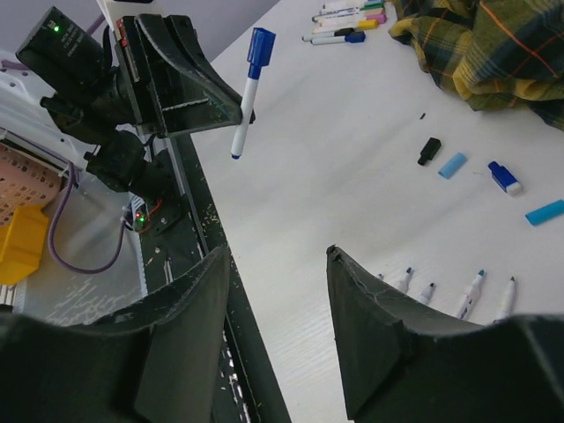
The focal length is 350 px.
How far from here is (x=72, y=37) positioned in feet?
1.013

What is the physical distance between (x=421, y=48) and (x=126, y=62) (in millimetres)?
344

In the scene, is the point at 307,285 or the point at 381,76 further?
the point at 381,76

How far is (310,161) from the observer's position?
1.615 ft

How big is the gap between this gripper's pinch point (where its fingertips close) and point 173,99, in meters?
0.208

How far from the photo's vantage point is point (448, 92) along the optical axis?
1.386 feet

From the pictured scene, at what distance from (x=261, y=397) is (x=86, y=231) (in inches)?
21.88

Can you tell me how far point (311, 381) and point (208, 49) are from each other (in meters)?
0.733

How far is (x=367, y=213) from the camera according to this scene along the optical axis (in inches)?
16.15

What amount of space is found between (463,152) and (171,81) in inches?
12.36

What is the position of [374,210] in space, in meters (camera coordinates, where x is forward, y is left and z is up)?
(0.408, -0.110, 0.003)

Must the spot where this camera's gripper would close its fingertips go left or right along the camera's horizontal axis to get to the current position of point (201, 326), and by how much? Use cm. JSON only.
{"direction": "left", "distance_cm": 2.0}

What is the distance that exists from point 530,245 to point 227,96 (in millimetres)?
299

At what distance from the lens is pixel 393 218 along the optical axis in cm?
39.1

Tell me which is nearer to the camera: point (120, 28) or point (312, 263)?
point (120, 28)

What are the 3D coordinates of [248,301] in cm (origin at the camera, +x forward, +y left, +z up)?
(45.8, 4.5, -11.9)

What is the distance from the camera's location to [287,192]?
49.1 centimetres

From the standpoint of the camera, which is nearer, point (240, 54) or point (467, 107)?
point (467, 107)

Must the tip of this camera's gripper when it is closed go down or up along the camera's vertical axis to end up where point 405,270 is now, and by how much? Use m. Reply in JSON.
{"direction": "down", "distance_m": 0.043}

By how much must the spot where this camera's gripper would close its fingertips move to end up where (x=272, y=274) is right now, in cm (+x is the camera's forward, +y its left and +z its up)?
(29.5, 1.0, -6.3)

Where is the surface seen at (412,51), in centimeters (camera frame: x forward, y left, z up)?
(48.2, -18.5, 22.8)

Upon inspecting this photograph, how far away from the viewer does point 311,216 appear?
1.483 feet

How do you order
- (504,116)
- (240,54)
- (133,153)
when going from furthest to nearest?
1. (240,54)
2. (133,153)
3. (504,116)

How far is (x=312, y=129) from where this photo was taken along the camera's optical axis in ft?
1.703

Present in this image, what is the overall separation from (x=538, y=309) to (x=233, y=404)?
0.322 m

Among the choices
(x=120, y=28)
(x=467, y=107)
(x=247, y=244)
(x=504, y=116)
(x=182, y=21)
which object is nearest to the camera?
(x=120, y=28)

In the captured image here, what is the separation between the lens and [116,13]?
0.908 ft
